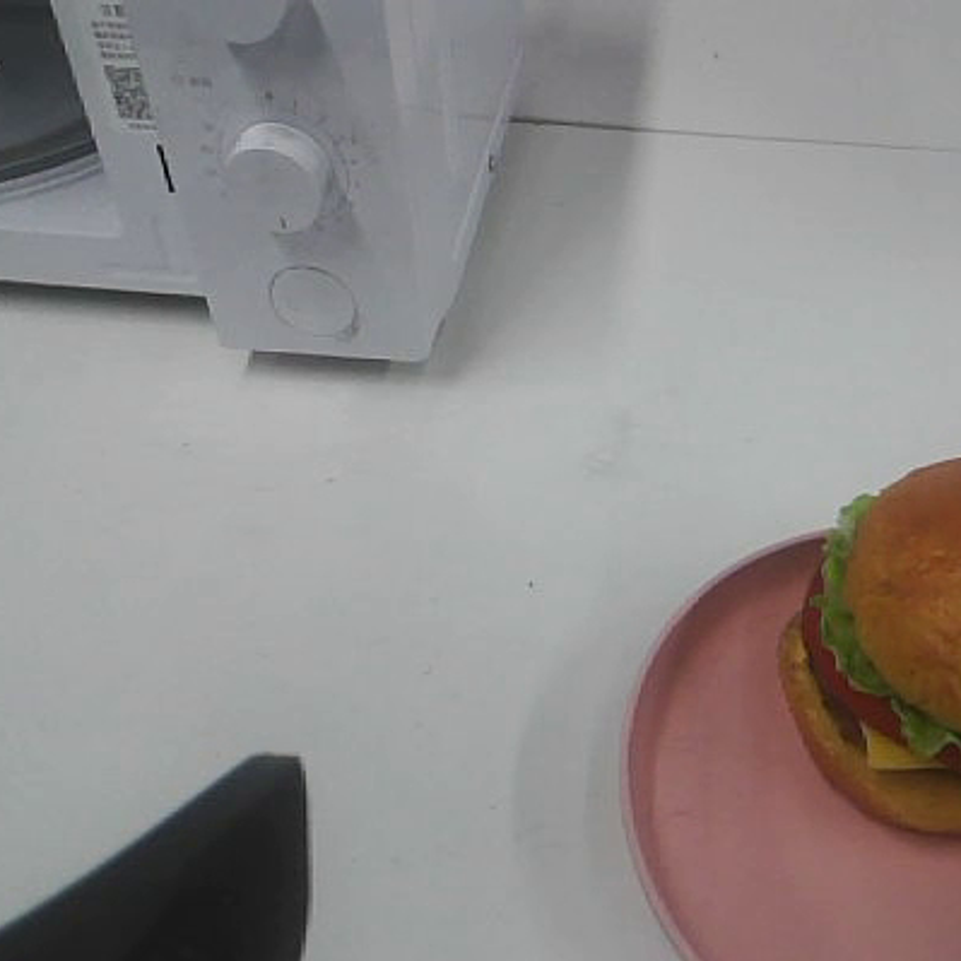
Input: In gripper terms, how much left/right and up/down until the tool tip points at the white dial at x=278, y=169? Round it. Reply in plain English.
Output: I'd say 13 centimeters left and 4 centimeters up.
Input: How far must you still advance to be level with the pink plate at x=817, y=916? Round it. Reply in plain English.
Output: Approximately 20 centimeters.
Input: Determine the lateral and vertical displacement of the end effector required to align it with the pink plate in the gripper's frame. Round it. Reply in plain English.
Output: Jog 5 centimeters right and 17 centimeters down.
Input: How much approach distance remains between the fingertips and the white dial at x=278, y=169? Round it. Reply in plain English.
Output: 36 centimeters ahead.
